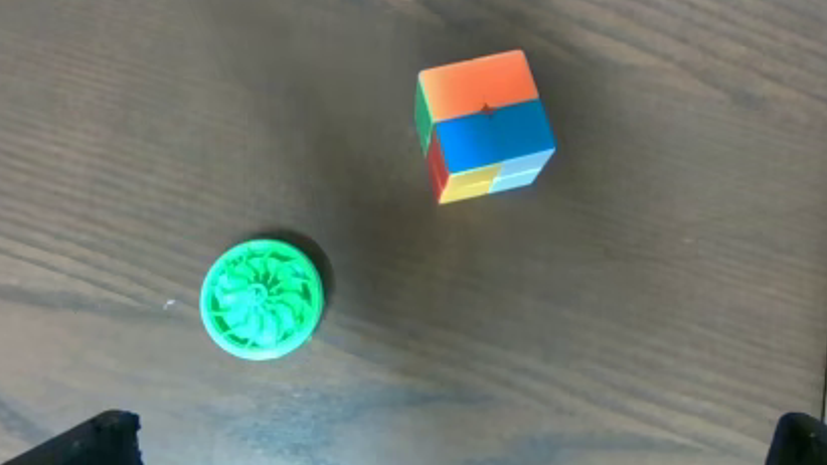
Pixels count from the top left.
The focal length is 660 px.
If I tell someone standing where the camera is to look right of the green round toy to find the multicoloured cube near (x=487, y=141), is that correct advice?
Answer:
Yes
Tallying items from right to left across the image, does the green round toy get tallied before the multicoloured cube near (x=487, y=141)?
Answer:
No
